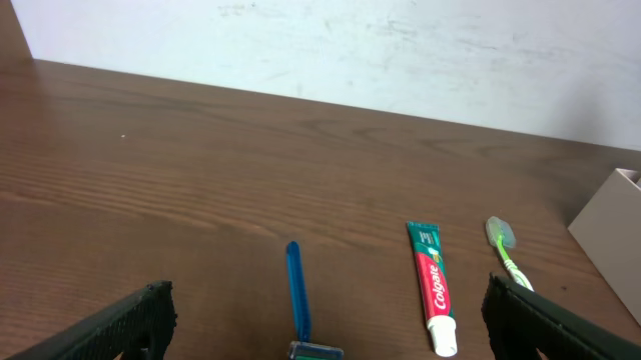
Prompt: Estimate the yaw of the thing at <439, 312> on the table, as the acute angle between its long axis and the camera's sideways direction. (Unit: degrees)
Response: 86

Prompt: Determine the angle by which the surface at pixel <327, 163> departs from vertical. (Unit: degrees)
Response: 90

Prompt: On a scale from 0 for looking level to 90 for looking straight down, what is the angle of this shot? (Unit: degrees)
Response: 36

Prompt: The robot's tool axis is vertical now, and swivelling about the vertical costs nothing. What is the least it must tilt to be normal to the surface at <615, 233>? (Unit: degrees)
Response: 86

